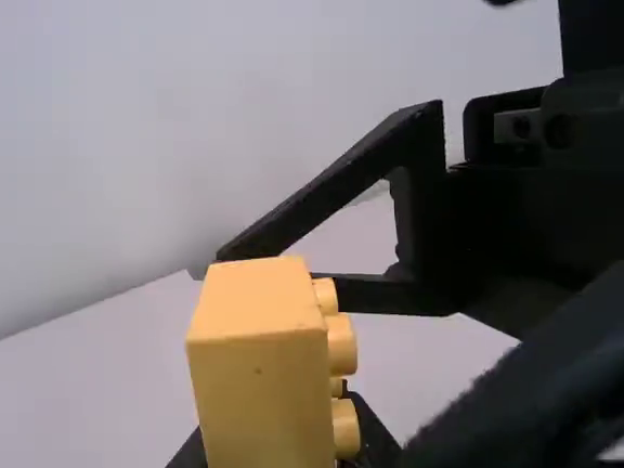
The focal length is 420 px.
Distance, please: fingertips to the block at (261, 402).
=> About 3.9 cm
